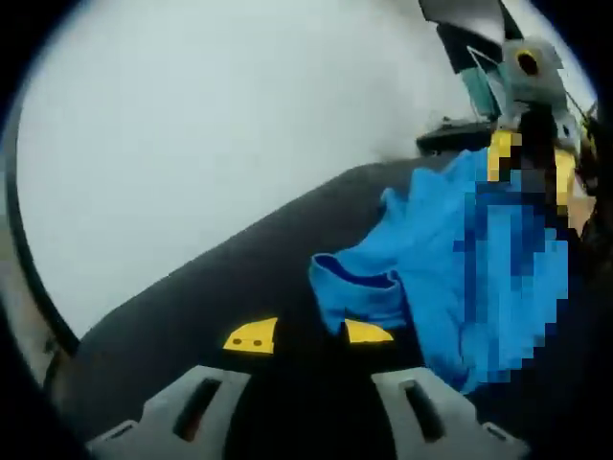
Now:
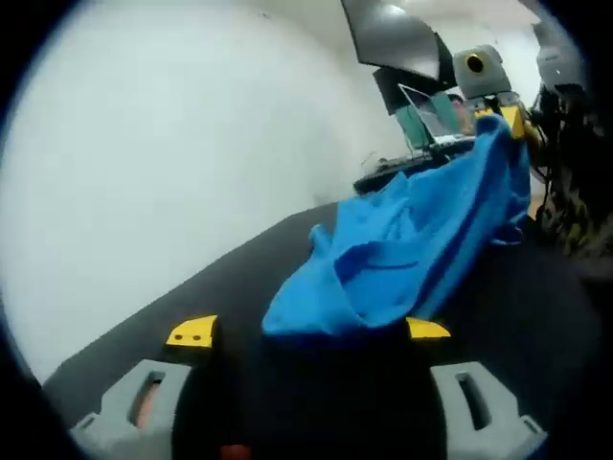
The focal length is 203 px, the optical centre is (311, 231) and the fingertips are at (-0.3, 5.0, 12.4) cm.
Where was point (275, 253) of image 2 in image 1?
[344, 210]
